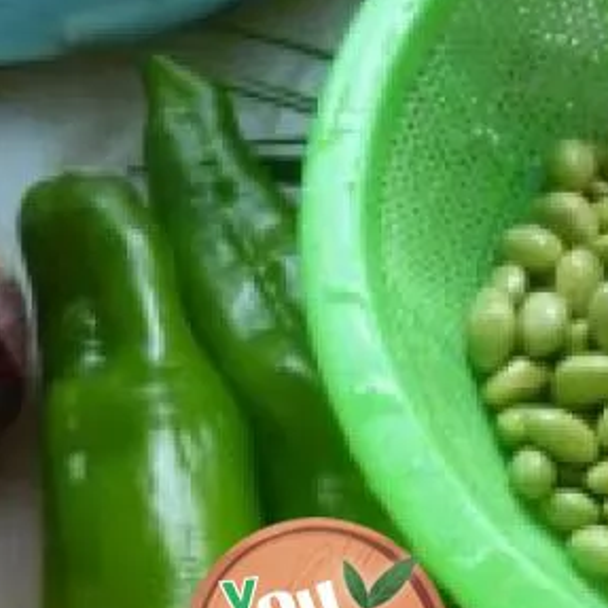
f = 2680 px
true length of the green soybean seed at (x=551, y=433)	1.7 cm
